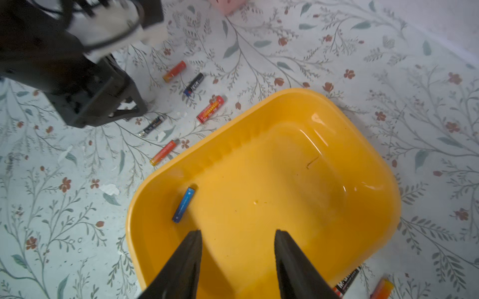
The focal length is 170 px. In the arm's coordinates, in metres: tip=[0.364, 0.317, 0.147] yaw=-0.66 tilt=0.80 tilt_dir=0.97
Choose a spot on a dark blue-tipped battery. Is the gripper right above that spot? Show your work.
Dark blue-tipped battery: at (190, 192)
Spot straight below the gripper: (244, 223)
Offset right in the picture ≈ -0.070 m
Offset up in the picture ≈ 0.035 m
Picture right, in the arm's axes = (cos(yaw), sin(yaw)) = (cos(-0.66), sin(-0.66)) = (0.790, -0.613)
Picture up, in the arm's axes = (-sin(yaw), cos(yaw)) = (0.613, 0.790)
Move = offset right * picture right + offset up * picture up = -0.070 * (0.790, -0.613) + 0.035 * (0.613, 0.790) = (-0.034, 0.071) m
New position = tip + move = (0.364, 0.317) + (-0.034, 0.071) = (0.330, 0.388) m
Length of the move = sqrt((-0.034)^2 + 0.071^2) = 0.079 m
Lined up (within 0.02 m)? 0.079 >= 0.02, so no
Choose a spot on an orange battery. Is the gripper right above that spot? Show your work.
Orange battery: at (210, 109)
Spot straight below the gripper: (244, 223)
Offset right in the picture ≈ -0.050 m
Offset up in the picture ≈ 0.149 m
Picture right, in the arm's axes = (cos(yaw), sin(yaw)) = (cos(-0.66), sin(-0.66)) = (0.790, -0.613)
Picture up, in the arm's axes = (-sin(yaw), cos(yaw)) = (0.613, 0.790)
Move = offset right * picture right + offset up * picture up = -0.050 * (0.790, -0.613) + 0.149 * (0.613, 0.790) = (0.052, 0.148) m
New position = tip + move = (0.364, 0.317) + (0.052, 0.148) = (0.416, 0.465) m
Length of the move = sqrt(0.052^2 + 0.148^2) = 0.157 m
Lined up (within 0.02 m)? 0.157 >= 0.02, so no
